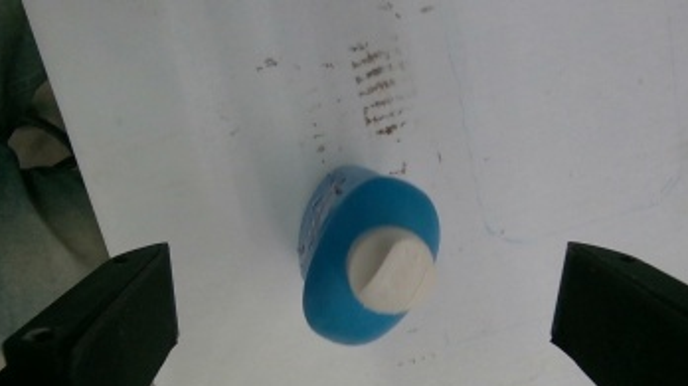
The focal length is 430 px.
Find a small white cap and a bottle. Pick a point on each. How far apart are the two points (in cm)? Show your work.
Small white cap: at (390, 256), depth ≈ 16.4 cm
Bottle: at (368, 238), depth ≈ 17.0 cm
Offset across the image ≈ 1.0 cm
Depth offset = 17.0 − 16.4 = 0.6 cm
Straight-line distance = √(offset across the image² + depth offset²) = √(1.0² + 0.6²) = 1.2 cm
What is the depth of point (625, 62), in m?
0.343
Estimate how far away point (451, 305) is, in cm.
36.8
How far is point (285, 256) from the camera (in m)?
0.352
